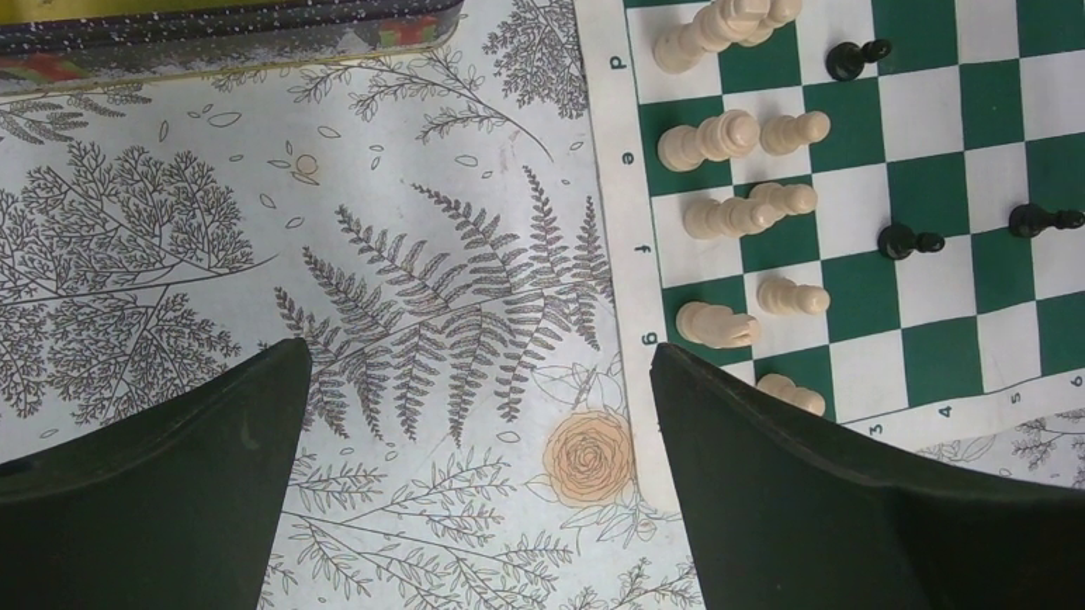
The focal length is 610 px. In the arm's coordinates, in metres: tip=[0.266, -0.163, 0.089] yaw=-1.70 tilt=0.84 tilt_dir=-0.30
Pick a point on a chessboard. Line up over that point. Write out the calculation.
Chessboard: pixel (938, 350)
Spot straight below the gripper: (445, 318)
Offset right in the image ≈ 0.224 m
Offset up in the image ≈ -0.017 m
Image right, in the arm's axes = (cos(yaw), sin(yaw)) = (cos(-1.70), sin(-1.70)) = (-0.129, -0.992)
Image up, in the arm's axes = (-sin(yaw), cos(yaw)) = (0.992, -0.129)
Move = offset right × image right + offset up × image up = 0.224 × (-0.129, -0.992) + (-0.017) × (0.992, -0.129) = (-0.046, -0.220) m
Target = tip + move = (0.266, -0.163) + (-0.046, -0.220) = (0.220, -0.383) m
Distance to move = √((-0.046)² + (-0.220)²) = 0.225 m
Already lined up (within 0.02 m)? 0.225 ≥ 0.02, so no
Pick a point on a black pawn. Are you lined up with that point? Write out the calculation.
Black pawn: pixel (846, 61)
Spot straight below the gripper: (445, 318)
Offset right in the image ≈ 0.164 m
Offset up in the image ≈ 0.105 m
Image right, in the arm's axes = (cos(yaw), sin(yaw)) = (cos(-1.70), sin(-1.70)) = (-0.129, -0.992)
Image up, in the arm's axes = (-sin(yaw), cos(yaw)) = (0.992, -0.129)
Move = offset right × image right + offset up × image up = 0.164 × (-0.129, -0.992) + 0.105 × (0.992, -0.129) = (0.083, -0.176) m
Target = tip + move = (0.266, -0.163) + (0.083, -0.176) = (0.349, -0.339) m
Distance to move = √(0.083² + (-0.176)²) = 0.195 m
Lined up (within 0.02 m)? 0.195 ≥ 0.02, so no
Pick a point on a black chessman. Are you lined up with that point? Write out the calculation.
Black chessman: pixel (1033, 219)
Spot straight below the gripper: (445, 318)
Offset right in the image ≈ 0.262 m
Offset up in the image ≈ 0.042 m
Image right, in the arm's axes = (cos(yaw), sin(yaw)) = (cos(-1.70), sin(-1.70)) = (-0.129, -0.992)
Image up, in the arm's axes = (-sin(yaw), cos(yaw)) = (0.992, -0.129)
Move = offset right × image right + offset up × image up = 0.262 × (-0.129, -0.992) + 0.042 × (0.992, -0.129) = (0.008, -0.265) m
Target = tip + move = (0.266, -0.163) + (0.008, -0.265) = (0.274, -0.428) m
Distance to move = √(0.008² + (-0.265)²) = 0.265 m
Lined up (within 0.02 m)? 0.265 ≥ 0.02, so no
